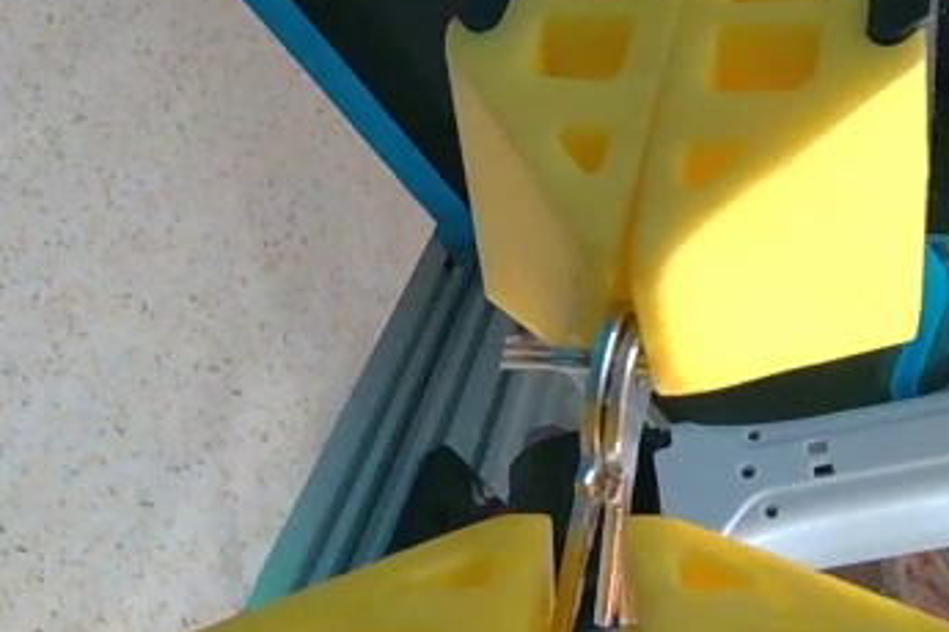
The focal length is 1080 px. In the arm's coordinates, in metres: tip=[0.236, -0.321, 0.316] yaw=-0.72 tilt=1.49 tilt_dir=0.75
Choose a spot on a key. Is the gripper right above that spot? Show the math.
Key: at (612, 413)
Where the gripper would land: below the image
Offset right in the image ≈ -0.007 m
Offset up in the image ≈ 0.009 m
Image right, in the arm's axes = (cos(yaw), sin(yaw)) = (cos(-0.72), sin(-0.72)) = (0.752, -0.659)
Image up, in the arm's axes = (-sin(yaw), cos(yaw)) = (0.659, 0.752)
Move = offset right · image right + offset up · image up = -0.007 · (0.752, -0.659) + 0.009 · (0.659, 0.752) = (0.001, 0.011) m
New position = tip + move = (0.236, -0.321) + (0.001, 0.011) = (0.237, -0.310) m
Length of the move = √(0.001² + 0.011²) = 0.011 m
Lined up (within 0.02 m)? 0.011 < 0.02, so yes
